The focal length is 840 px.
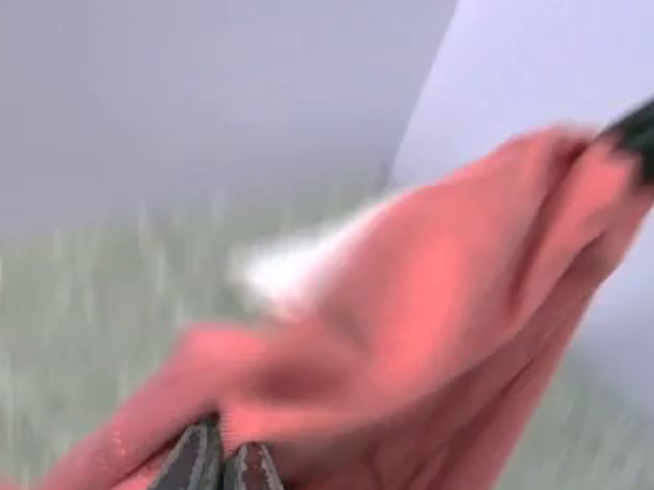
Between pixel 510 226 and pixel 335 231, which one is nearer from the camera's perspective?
pixel 510 226

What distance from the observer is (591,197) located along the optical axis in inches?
9.73

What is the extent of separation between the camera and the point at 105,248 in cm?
78.5

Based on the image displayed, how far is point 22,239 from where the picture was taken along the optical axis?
0.76 metres

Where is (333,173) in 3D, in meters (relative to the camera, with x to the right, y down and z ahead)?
(0.006, -0.083, 1.015)

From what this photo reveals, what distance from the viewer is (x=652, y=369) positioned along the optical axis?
84.2 centimetres

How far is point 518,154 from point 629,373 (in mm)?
682

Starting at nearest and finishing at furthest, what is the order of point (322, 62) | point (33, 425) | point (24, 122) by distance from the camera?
point (33, 425) → point (24, 122) → point (322, 62)

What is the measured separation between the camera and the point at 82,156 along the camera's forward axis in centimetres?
76.4

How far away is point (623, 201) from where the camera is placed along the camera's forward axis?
253 mm

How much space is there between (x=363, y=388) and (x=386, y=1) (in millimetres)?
775

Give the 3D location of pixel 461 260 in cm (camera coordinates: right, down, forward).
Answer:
(3.3, 0.4, 21.1)

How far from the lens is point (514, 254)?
0.738 feet

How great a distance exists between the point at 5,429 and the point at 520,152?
46.5 centimetres

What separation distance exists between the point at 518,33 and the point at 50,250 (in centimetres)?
52.9

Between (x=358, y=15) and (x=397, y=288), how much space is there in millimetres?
723

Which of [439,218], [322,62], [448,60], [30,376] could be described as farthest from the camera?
[448,60]

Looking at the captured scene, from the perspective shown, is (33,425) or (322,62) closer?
(33,425)

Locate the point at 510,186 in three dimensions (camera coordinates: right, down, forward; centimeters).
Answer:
(5.0, -1.5, 23.6)

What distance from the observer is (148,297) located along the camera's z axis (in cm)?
74.6

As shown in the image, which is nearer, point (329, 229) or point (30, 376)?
point (30, 376)

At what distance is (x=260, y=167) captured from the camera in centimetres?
92.7

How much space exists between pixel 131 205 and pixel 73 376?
0.24 m
